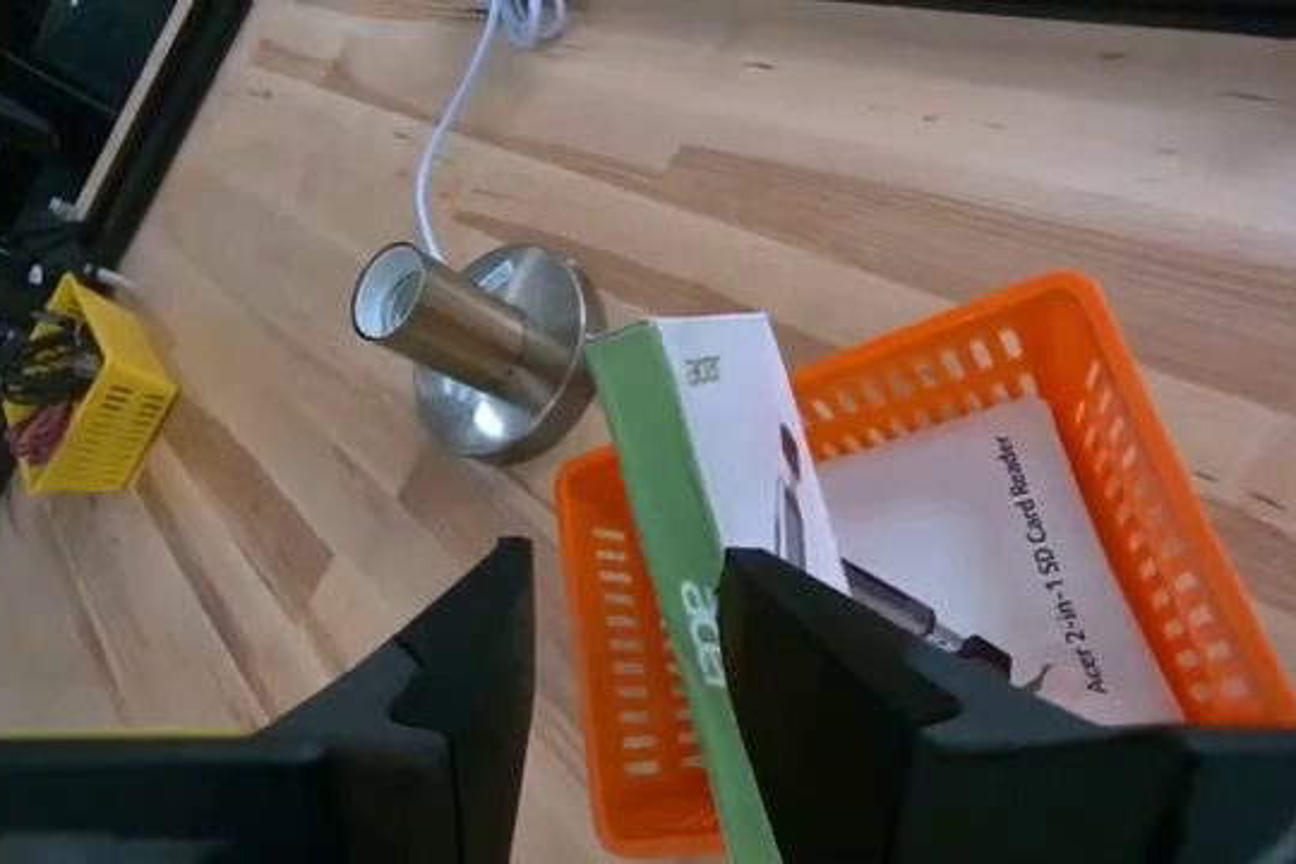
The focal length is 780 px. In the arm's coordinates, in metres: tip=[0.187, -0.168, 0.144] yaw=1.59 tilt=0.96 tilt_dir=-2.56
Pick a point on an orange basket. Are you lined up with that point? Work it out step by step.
Orange basket: at (1030, 339)
Going straight down, the gripper lands at: (931, 672)
Gap right in the image ~ 0.048 m
Gap up in the image ~ 0.072 m
Image right, in the arm's axes = (cos(yaw), sin(yaw)) = (cos(1.59), sin(1.59)) = (-0.019, 1.000)
Image up, in the arm's axes = (-sin(yaw), cos(yaw)) = (-1.000, -0.019)
Move = gap right * image right + gap up * image up = 0.048 * (-0.019, 1.000) + 0.072 * (-1.000, -0.019) = (-0.073, 0.047) m
New position = tip + move = (0.187, -0.168) + (-0.073, 0.047) = (0.114, -0.121) m
Length of the move = sqrt((-0.073)**2 + 0.047**2) = 0.087 m
Lined up (within 0.02 m)? 0.087 >= 0.02, so no
